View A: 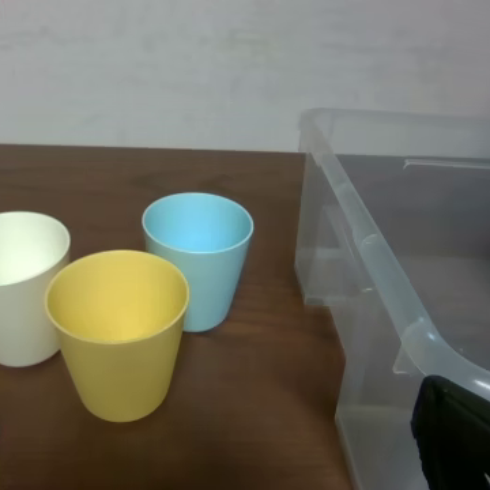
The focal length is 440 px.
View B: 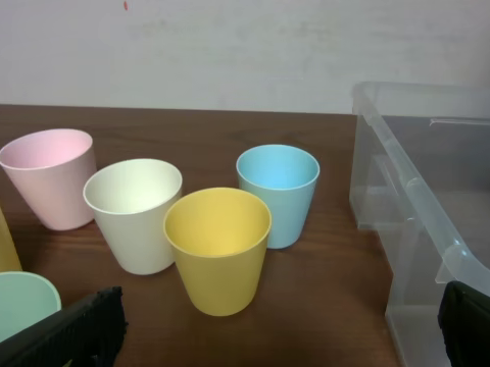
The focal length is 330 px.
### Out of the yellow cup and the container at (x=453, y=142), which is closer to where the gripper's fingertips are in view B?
the yellow cup

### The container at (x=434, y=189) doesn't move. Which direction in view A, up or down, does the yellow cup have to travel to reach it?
up

